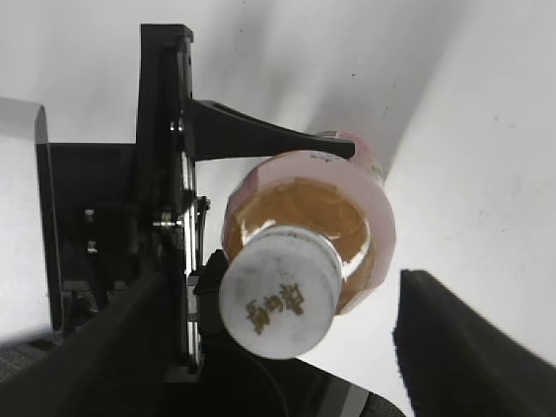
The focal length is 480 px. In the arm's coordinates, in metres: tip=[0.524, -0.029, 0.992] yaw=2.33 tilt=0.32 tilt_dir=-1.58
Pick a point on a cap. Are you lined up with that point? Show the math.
Cap: at (279, 292)
Where the gripper would land: (283, 308)
Error right in the image ≈ 0.001 m
Error up in the image ≈ 0.008 m
Image right, in the arm's axes = (cos(yaw), sin(yaw)) = (cos(2.33), sin(2.33)) = (-0.688, 0.725)
Image up, in the arm's axes = (-sin(yaw), cos(yaw)) = (-0.725, -0.688)
Move = error right × image right + error up × image up = 0.001 × (-0.688, 0.725) + 0.008 × (-0.725, -0.688) = (-0.006, -0.005) m
Goal = tip + move = (0.524, -0.029) + (-0.006, -0.005) = (0.518, -0.034) m
Distance to move = √((-0.006)² + (-0.005)²) = 0.008 m
Lined up (within 0.02 m)? 0.008 < 0.02, so yes
